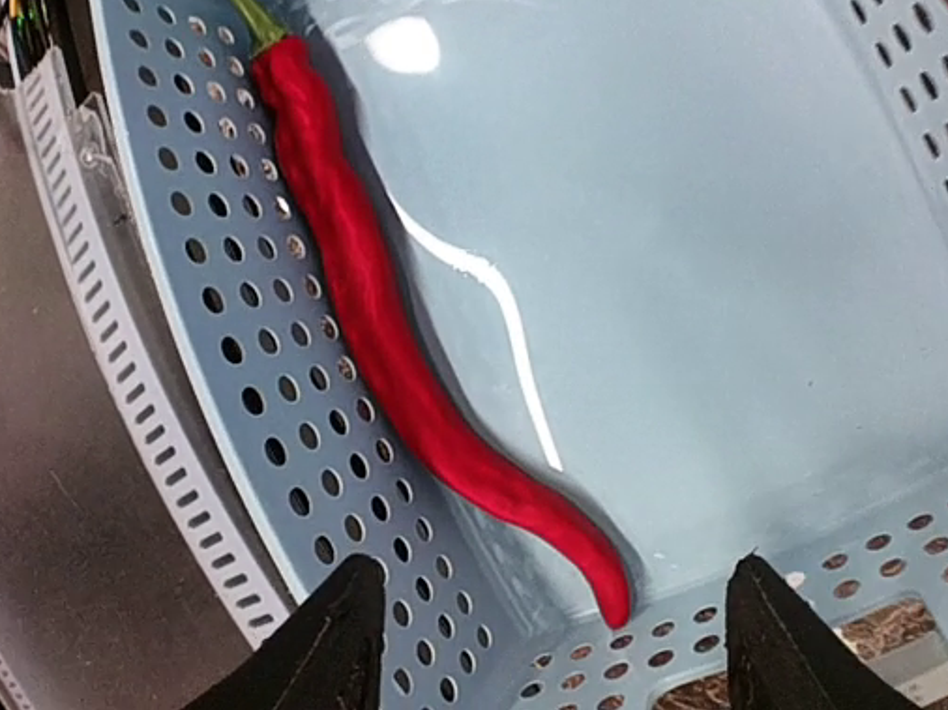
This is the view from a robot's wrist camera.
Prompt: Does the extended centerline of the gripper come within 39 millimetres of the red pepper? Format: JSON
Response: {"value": false}

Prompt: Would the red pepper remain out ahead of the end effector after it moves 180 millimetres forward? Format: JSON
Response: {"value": false}

